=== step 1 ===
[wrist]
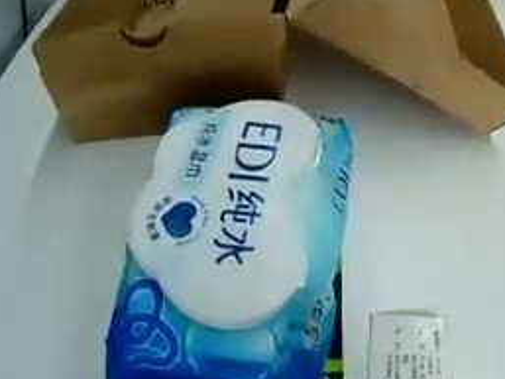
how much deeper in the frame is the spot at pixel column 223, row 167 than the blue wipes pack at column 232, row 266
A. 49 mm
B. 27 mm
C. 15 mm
B. 27 mm
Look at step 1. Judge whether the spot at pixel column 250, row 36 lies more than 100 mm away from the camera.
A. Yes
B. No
A. Yes
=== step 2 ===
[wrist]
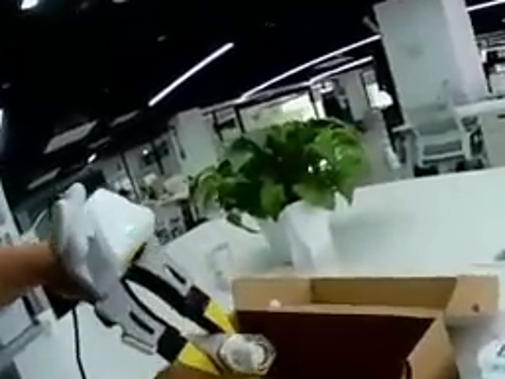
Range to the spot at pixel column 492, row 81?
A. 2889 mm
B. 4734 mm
B. 4734 mm
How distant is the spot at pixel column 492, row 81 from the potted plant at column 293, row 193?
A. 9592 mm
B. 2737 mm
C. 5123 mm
C. 5123 mm
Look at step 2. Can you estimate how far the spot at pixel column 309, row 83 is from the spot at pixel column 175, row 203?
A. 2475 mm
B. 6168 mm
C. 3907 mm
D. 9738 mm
A. 2475 mm
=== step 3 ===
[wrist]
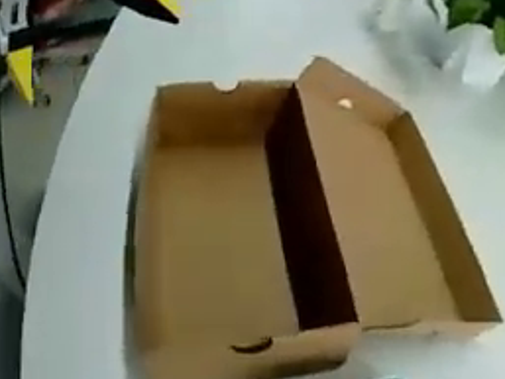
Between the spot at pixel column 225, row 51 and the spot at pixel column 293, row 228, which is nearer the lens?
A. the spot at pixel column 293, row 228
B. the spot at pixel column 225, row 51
A. the spot at pixel column 293, row 228
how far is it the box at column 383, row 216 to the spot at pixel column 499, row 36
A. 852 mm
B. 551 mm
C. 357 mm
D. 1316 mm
C. 357 mm
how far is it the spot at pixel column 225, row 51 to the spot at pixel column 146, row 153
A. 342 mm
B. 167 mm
A. 342 mm
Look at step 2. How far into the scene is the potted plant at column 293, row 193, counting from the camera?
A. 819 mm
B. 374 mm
A. 819 mm
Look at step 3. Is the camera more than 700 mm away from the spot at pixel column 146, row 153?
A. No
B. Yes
A. No
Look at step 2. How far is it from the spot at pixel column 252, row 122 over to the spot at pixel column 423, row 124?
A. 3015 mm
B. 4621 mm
A. 3015 mm
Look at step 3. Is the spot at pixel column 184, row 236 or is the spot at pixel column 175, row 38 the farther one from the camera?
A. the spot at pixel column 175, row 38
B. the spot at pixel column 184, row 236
A. the spot at pixel column 175, row 38
